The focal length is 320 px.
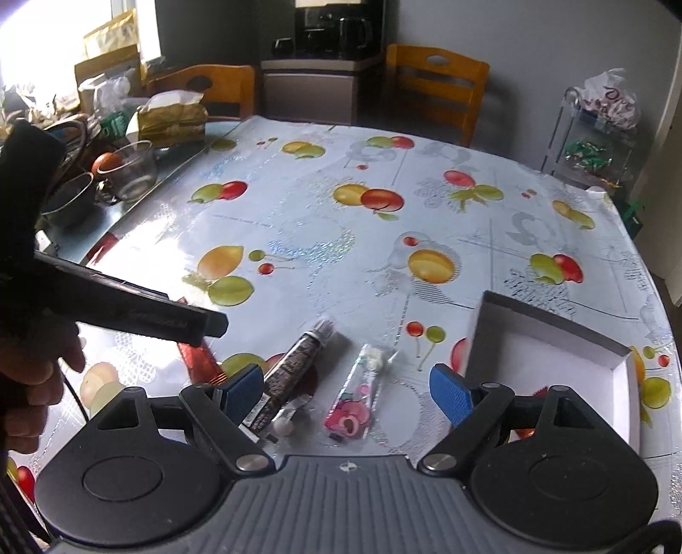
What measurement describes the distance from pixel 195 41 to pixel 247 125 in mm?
788

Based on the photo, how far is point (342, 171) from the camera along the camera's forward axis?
1.611 ft

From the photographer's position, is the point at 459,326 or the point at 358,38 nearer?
the point at 459,326

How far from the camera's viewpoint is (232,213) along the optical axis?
41.7 centimetres

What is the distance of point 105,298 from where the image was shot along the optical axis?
0.112 meters

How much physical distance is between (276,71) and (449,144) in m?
0.867

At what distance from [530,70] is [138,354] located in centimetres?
156.3

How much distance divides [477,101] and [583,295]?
109.0cm

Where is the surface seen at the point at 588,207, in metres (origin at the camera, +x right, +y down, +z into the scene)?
(0.463, -0.166, 0.468)

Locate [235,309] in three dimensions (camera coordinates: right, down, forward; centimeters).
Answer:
(-11.6, 1.6, 31.2)

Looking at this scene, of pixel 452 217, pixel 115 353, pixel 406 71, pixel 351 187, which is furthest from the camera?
pixel 406 71

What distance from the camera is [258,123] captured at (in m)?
0.634

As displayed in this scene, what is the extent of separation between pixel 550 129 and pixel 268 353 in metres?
1.503

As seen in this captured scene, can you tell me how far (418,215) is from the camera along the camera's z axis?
1.372 ft

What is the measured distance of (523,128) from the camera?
44.90 inches

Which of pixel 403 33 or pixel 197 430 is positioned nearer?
pixel 197 430

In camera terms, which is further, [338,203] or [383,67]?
[383,67]

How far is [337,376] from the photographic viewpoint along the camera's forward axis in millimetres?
268

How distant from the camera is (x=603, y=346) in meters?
0.249

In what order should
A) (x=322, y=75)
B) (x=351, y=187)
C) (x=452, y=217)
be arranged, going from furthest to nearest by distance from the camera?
(x=322, y=75) → (x=351, y=187) → (x=452, y=217)

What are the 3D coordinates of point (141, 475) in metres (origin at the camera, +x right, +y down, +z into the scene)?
(-0.040, 0.035, 0.044)

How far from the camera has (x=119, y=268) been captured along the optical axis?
1.126ft

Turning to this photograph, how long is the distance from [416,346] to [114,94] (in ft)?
2.827
